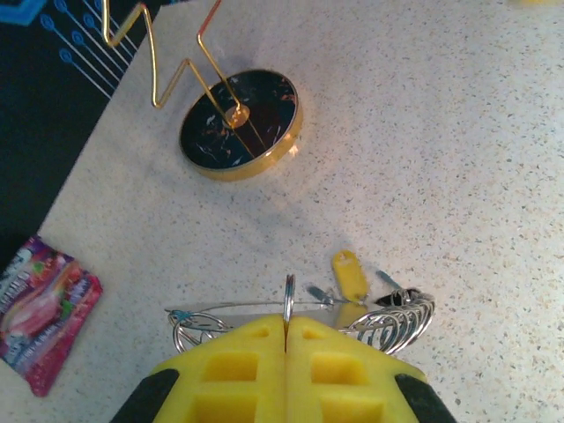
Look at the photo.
Input: Between the point at <241, 211> and the yellow key at pixel <350, 274>, what's closest to the camera?
Output: yellow key at pixel <350, 274>
Input: I'd like to know the distance between the point at <346, 137> and the yellow key at pixel <350, 274>. (in mm)
Output: 150
Input: Checking: how far is the point at <273, 382> from my camera right now? (in mm)
Output: 62
Input: which one is more distant the point at <363, 382> or the point at <160, 141>
Output: point at <160, 141>
Input: Which lies at a shorter distance from the camera: the point at <346, 137> or the point at <258, 376>?
Output: point at <258, 376>
Input: Range to the point at <205, 382>? (in mm)
Output: 62
Input: From the point at <205, 382>, how far is the point at <241, 211>? (in mm)
Output: 309
